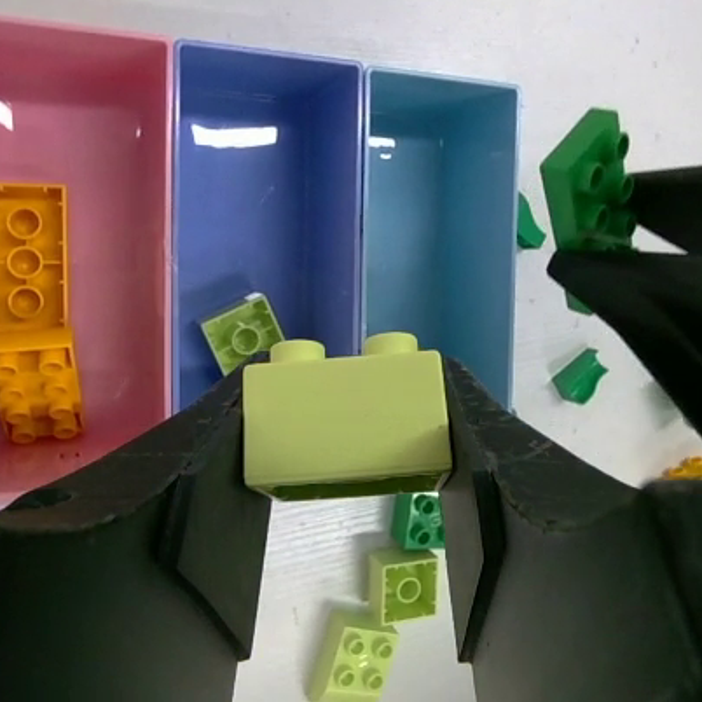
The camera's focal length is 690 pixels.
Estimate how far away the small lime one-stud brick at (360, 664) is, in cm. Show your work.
Physical size ~ 3.7 cm
Opposite edges: (320, 652), (389, 673)
Apparent size = sqrt((389 - 320)**2 + (673 - 652)**2) = 72 px
Depth = focal length * physical size / apparent size = 690 * 3.7 / 72 = 35.5 cm
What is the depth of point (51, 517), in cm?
6.4
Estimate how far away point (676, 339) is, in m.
0.200
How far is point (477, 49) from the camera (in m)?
0.375
